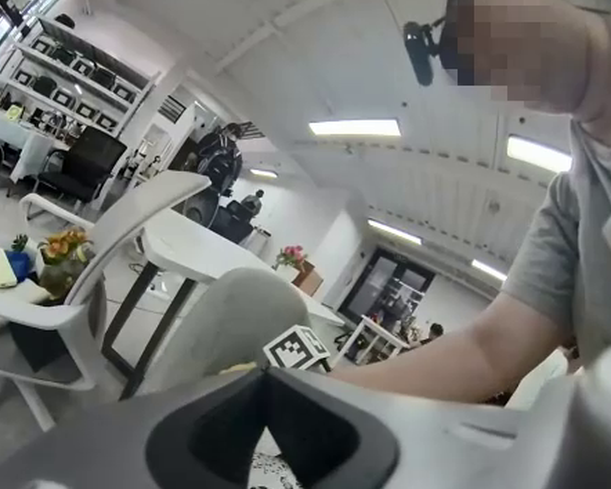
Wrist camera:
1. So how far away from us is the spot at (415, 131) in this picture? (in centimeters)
231.1 centimeters
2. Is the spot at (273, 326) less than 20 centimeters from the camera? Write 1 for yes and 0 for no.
0
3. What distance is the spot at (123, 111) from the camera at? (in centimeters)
181.8 centimeters
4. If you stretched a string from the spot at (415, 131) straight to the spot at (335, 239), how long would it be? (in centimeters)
265.6 centimeters
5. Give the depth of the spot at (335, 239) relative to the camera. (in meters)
4.566 meters
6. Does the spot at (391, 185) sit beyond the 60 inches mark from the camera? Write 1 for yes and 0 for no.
1
